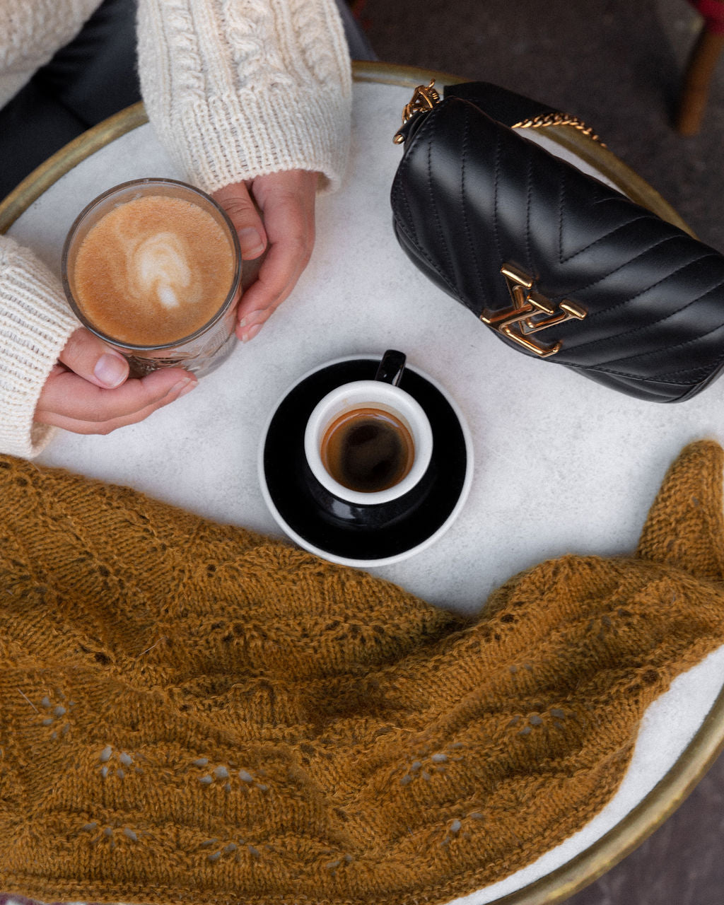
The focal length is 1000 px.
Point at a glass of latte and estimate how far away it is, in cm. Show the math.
Position in the image: (155, 274)
Opposite edges: (110, 189), (206, 372)
Size in the image = sqrt((206 - 110)**2 + (372 - 189)**2) = 207 px
Physical size ~ 10.4 cm
Depth = focal length * physical size / size in the image = 1000 * 10.4 / 207 = 50.2 cm
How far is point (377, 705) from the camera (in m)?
0.512
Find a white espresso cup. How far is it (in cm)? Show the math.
Position in the image: (369, 438)
Opposite edges: (348, 501), (398, 353)
Size in the image = sqrt((398 - 348)**2 + (501 - 353)**2) = 156 px
Physical size ~ 8.3 cm
Depth = focal length * physical size / size in the image = 1000 * 8.3 / 156 = 53.2 cm
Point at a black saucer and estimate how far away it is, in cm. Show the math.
Position in the image: (338, 525)
Opposite edges: (260, 465), (468, 483)
Size in the image = sqrt((468 - 260)**2 + (483 - 465)**2) = 209 px
Physical size ~ 11.1 cm
Depth = focal length * physical size / size in the image = 1000 * 11.1 / 209 = 53.1 cm
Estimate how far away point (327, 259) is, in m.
0.577
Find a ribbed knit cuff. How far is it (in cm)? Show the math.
Position in the image: (259, 136)
Opposite edges: (163, 141), (349, 130)
Size in the image = sqrt((349 - 163)**2 + (141 - 130)**2) = 186 px
Physical size ~ 10.0 cm
Depth = focal length * physical size / size in the image = 1000 * 10.0 / 186 = 53.8 cm
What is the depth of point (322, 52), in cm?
56.1
